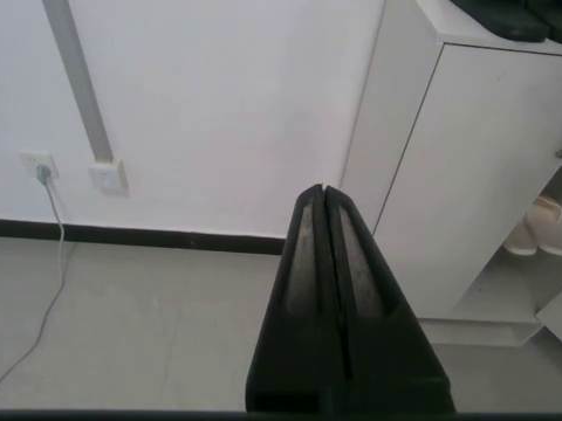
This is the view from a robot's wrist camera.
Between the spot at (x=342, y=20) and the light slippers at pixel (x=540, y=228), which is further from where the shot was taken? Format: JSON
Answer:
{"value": "light slippers at pixel (x=540, y=228)"}
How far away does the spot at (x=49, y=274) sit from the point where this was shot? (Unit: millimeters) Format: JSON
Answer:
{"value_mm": 1032}
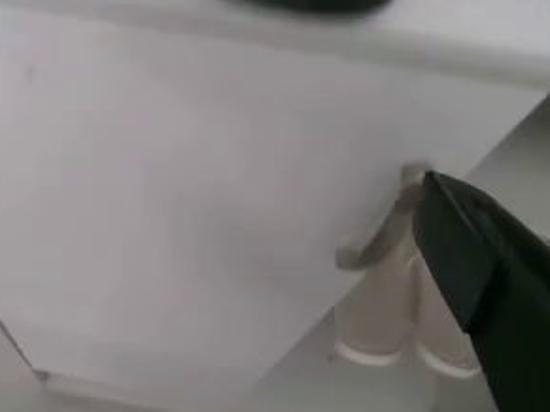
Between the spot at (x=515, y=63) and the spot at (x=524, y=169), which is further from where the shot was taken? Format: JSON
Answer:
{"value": "spot at (x=524, y=169)"}
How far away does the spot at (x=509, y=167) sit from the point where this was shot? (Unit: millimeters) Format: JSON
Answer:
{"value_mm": 521}
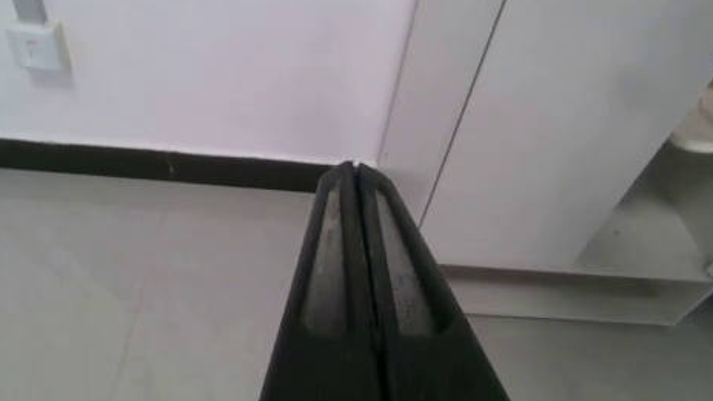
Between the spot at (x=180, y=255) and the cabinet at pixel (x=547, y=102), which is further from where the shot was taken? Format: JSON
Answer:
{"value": "spot at (x=180, y=255)"}
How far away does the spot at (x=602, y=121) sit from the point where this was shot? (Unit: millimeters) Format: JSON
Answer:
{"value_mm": 593}
